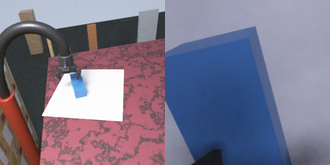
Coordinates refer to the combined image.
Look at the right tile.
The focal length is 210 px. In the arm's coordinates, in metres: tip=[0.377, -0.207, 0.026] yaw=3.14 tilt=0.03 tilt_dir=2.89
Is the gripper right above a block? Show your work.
Block: at (224, 101)
Where the gripper would land: (287, 102)
Offset right in the picture ≈ -0.044 m
Offset up in the picture ≈ 0.029 m
Picture right, in the arm's axes = (cos(yaw), sin(yaw)) = (cos(3.14), sin(3.14)) = (-1.000, 0.002)
Picture up, in the arm's axes = (-sin(yaw), cos(yaw)) = (-0.002, -1.000)
Move = offset right · picture right + offset up · picture up = -0.044 · (-1.000, 0.002) + 0.029 · (-0.002, -1.000) = (0.044, -0.029) m
Goal = tip + move = (0.377, -0.207) + (0.044, -0.029) = (0.421, -0.236) m
Length of the move = √(0.044² + (-0.029)²) = 0.053 m
Lined up (within 0.02 m)? 0.053 ≥ 0.02, so no
